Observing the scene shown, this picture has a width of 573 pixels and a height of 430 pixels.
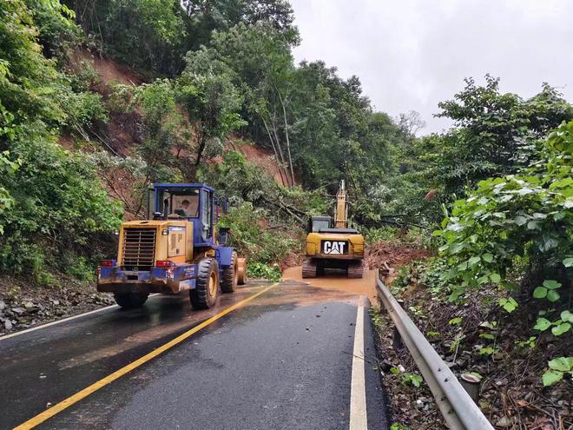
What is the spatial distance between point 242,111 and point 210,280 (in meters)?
23.4

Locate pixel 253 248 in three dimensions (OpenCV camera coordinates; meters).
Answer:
(-1.53, 1.51, 17.47)

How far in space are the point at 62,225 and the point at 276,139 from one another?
884 inches

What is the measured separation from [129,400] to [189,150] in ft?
51.9

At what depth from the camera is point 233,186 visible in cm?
1945

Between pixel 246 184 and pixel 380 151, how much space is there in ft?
62.4

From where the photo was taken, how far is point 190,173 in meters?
19.0

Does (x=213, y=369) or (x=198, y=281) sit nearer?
(x=213, y=369)

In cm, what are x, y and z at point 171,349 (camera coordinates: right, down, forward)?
(-160, 187, 529)

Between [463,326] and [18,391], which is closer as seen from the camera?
[18,391]

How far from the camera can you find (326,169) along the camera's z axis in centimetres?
3125

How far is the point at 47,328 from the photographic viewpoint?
6504 millimetres

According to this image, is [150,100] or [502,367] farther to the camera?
[150,100]

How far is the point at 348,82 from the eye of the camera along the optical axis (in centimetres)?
3881

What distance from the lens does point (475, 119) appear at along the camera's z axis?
10945 mm

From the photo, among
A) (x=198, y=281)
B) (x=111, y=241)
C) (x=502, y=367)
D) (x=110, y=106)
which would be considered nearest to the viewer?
(x=502, y=367)

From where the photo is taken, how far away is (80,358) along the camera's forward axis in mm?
4914

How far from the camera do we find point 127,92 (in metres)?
17.0

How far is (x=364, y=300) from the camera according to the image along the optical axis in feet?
32.9

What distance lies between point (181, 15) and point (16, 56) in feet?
76.8

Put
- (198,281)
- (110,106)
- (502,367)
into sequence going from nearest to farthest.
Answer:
(502,367)
(198,281)
(110,106)

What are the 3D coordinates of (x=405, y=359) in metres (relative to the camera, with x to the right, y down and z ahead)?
(1.51, 1.84, 4.86)

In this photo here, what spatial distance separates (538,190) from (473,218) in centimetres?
54
